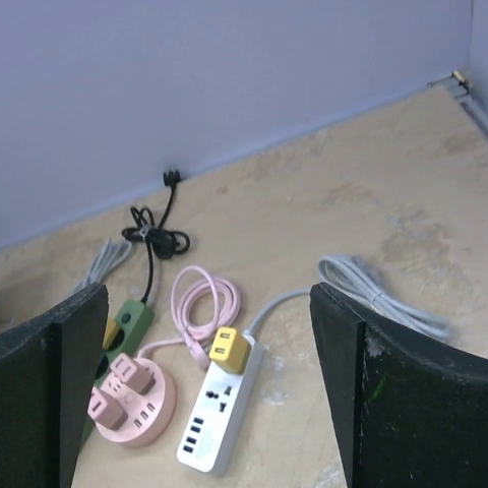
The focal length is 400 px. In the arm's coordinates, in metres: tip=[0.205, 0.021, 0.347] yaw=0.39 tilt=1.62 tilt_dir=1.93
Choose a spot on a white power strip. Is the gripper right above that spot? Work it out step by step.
White power strip: at (208, 441)
Spot straight below the gripper: (361, 479)
Gap right in the picture ≈ -0.146 m
Gap up in the picture ≈ 0.045 m
Picture right, in the arm's axes = (cos(yaw), sin(yaw)) = (cos(0.39), sin(0.39)) = (0.925, 0.380)
Picture up, in the arm's axes = (-sin(yaw), cos(yaw)) = (-0.380, 0.925)
Move = gap right × picture right + gap up × picture up = -0.146 × (0.925, 0.380) + 0.045 × (-0.380, 0.925) = (-0.152, -0.014) m
Target = tip + move = (0.205, 0.021) + (-0.152, -0.014) = (0.053, 0.007) m
Distance to move = √((-0.152)² + (-0.014)²) = 0.153 m
Lined up (within 0.02 m)? 0.153 ≥ 0.02, so no
